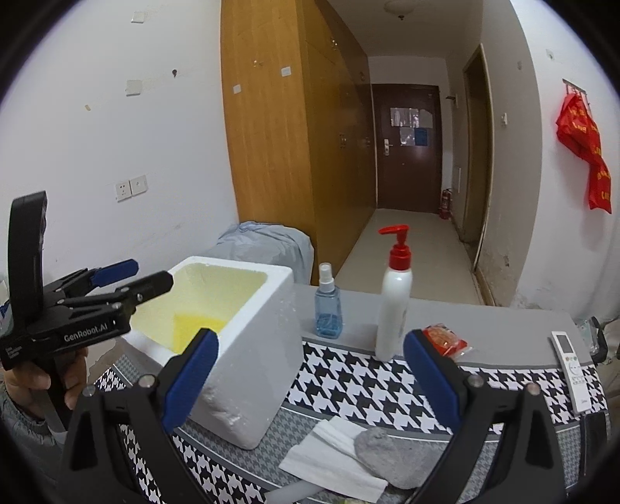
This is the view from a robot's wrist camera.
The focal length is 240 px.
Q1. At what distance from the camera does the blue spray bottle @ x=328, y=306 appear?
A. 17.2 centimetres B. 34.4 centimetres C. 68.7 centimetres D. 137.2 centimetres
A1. B.

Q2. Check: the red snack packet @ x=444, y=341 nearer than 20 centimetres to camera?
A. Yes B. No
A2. B.

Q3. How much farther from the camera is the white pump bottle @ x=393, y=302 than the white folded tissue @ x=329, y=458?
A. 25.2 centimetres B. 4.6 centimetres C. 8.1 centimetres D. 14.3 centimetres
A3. C.

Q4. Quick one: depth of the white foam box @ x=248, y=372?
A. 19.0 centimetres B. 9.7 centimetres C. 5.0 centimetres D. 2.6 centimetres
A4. A.

